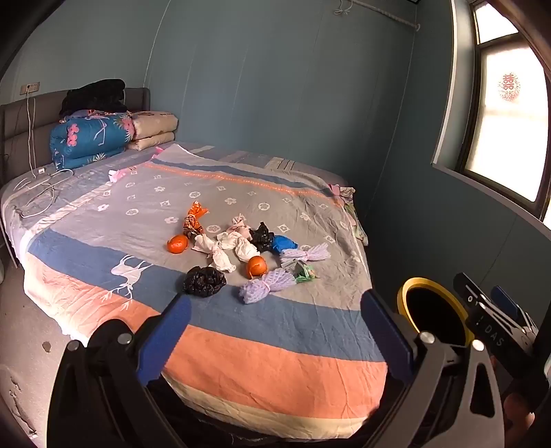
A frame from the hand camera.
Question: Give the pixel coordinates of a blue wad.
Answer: column 284, row 244

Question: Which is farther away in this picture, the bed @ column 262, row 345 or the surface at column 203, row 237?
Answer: the surface at column 203, row 237

